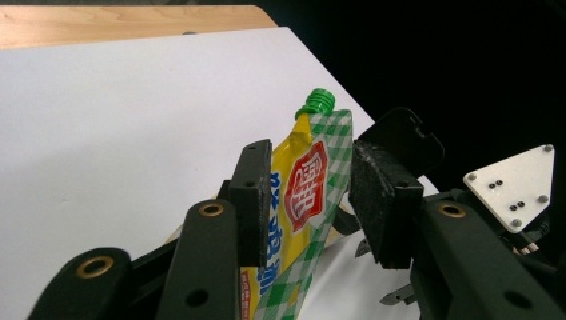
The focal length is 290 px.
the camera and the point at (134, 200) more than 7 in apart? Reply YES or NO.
YES.

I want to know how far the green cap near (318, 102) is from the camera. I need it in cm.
16.6

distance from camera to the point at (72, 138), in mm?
263

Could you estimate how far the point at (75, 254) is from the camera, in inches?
8.6

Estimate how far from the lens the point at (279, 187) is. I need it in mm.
153

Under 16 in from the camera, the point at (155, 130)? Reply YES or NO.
YES.

